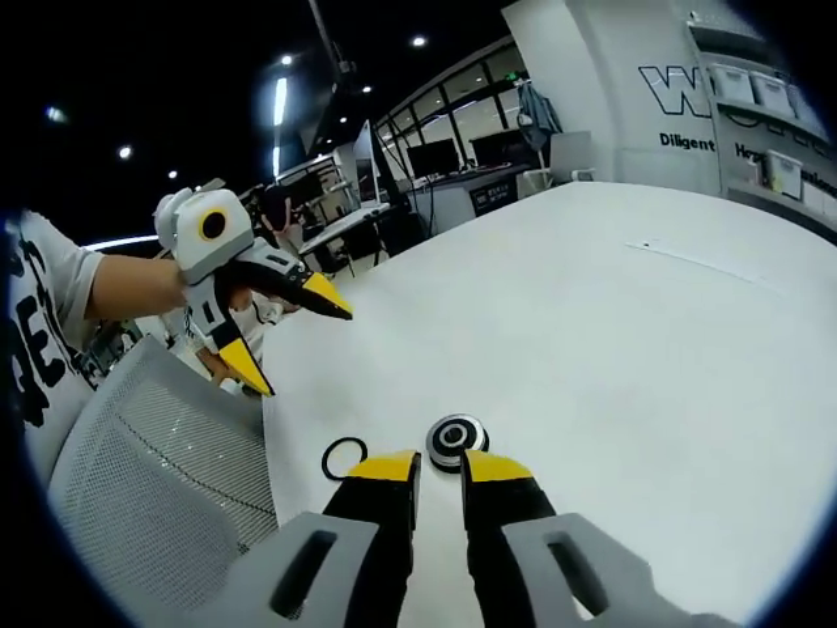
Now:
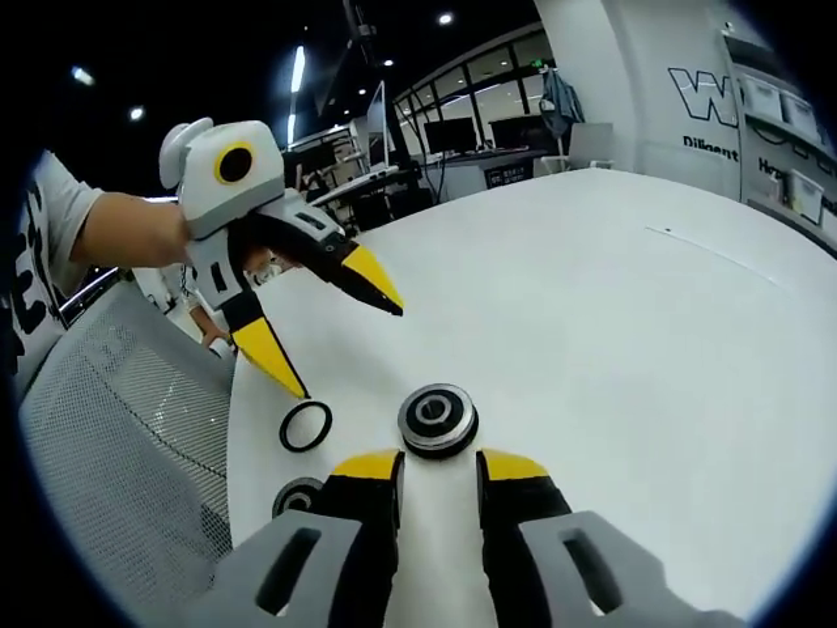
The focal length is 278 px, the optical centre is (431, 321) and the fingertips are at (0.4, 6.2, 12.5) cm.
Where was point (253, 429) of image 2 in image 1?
[293, 466]
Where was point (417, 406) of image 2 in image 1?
[440, 433]
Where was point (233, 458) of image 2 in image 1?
[278, 494]
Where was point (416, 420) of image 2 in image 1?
[440, 444]
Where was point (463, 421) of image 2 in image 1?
[477, 443]
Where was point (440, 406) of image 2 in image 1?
[458, 432]
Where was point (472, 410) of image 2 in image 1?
[483, 433]
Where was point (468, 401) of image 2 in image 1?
[480, 426]
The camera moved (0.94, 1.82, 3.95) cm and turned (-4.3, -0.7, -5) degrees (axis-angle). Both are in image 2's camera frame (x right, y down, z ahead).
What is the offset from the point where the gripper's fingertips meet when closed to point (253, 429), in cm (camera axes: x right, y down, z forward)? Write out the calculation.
Match in image 1: (293, 466)
Lens distortion: too large to triangulate
Depth: about 17.8 cm
Right of the camera: about -14.4 cm
Down from the camera: about 8.8 cm
From the fingertips = (right, down, depth) - fingertips = (-14.4, 8.8, 17.8) - (0.4, 6.2, 12.5) = (-14.8, 2.6, 5.3) cm
Would closing now pinch that exact spot? no
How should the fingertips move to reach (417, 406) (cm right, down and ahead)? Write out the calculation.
Match in image 1: (440, 433)
Lens distortion: small
Without the rotation = (440, 433) rotated by (4.3, 0.7, 5) degrees = (434, 410)
Shift in x = 434 - 417 = 17 px
Pixels from centre = 434 - 431 = 3 px
Depth = (focal length * move right - pixels from centre * move ahead) / shift = (278 * 0.94 - 3 * 3.95) / 17 = (261.32 - 11.85) / 17 = 249.47 / 17 = 14.7 cm
Right of the camera = (x - centre x) * depth / focal length = (417 - 431) * 14.7 / 278 = -0.7 cm
Down from the camera = (y - centre y) * depth / focal length = (406 - 321) * 14.7 / 278 = 4.5 cm
From the fingertips = (right, down, depth) - fingertips = (-0.7, 4.5, 14.7) - (0.4, 6.2, 12.5) = (-1.1, -1.7, 2.2) cm
Would closing now pinch that exact spot? no
